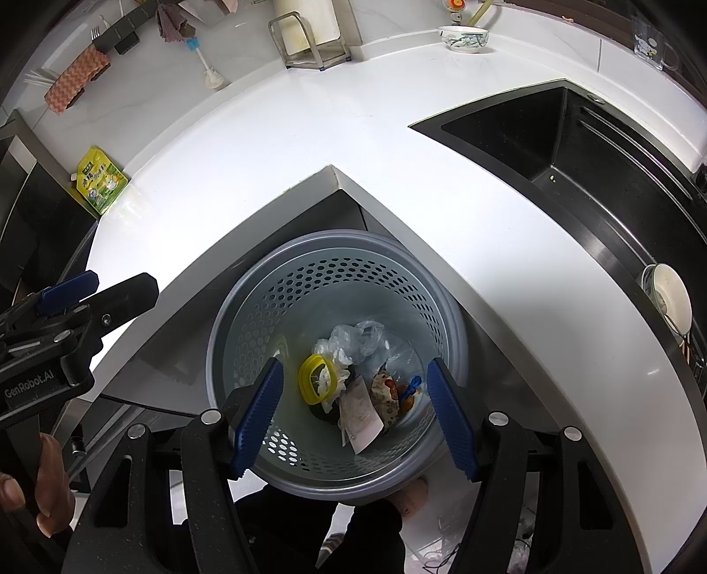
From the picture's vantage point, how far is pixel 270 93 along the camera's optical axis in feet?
1.41

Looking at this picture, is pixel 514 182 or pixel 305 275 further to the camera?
pixel 305 275

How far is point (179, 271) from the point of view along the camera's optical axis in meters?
0.25

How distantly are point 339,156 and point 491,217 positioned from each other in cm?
17.2

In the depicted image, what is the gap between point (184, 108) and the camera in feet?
1.52

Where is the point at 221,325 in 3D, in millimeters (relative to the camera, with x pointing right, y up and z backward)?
(-135, -25, -251)

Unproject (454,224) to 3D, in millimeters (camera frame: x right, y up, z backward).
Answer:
(77, 59, -195)

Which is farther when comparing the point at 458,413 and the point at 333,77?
the point at 333,77

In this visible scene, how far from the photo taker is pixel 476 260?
7.00 inches

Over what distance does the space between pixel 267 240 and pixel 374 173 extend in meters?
0.13

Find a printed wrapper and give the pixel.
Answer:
[389,393]

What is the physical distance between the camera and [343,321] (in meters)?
0.40

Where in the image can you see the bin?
[336,241]

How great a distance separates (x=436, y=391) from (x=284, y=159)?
30.1cm

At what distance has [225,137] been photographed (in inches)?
14.83

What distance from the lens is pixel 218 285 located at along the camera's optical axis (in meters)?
0.28

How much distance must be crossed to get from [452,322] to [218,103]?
75.3 centimetres

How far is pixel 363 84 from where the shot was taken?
34.9cm

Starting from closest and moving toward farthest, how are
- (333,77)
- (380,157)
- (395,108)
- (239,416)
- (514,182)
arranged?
(239,416) → (514,182) → (380,157) → (395,108) → (333,77)
